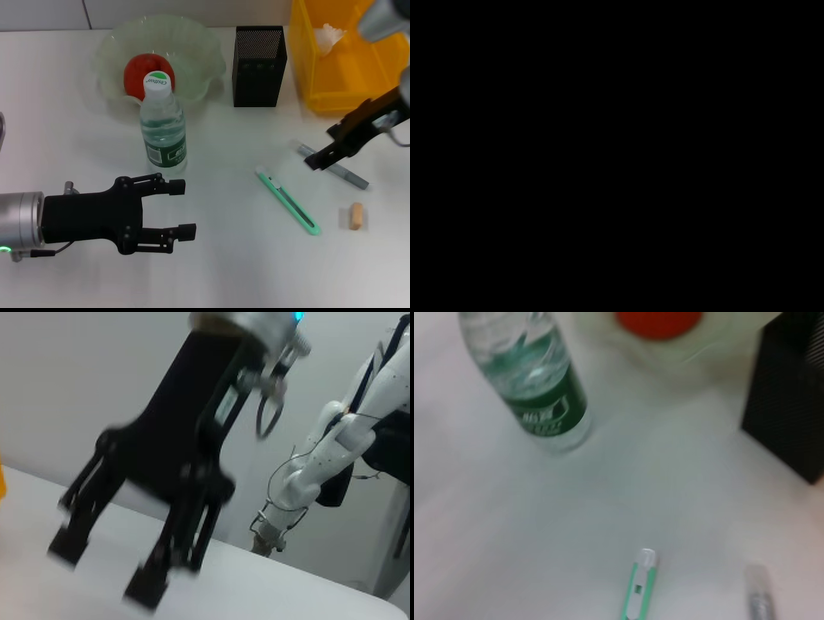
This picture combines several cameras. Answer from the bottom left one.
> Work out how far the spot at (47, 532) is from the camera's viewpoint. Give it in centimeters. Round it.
66 centimeters
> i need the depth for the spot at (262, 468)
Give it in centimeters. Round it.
260 centimeters
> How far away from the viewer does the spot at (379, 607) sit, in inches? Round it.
30 inches
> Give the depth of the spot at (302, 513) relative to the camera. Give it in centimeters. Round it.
195 centimeters
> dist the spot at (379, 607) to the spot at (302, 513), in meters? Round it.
1.19 meters
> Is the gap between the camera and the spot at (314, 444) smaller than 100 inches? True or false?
true
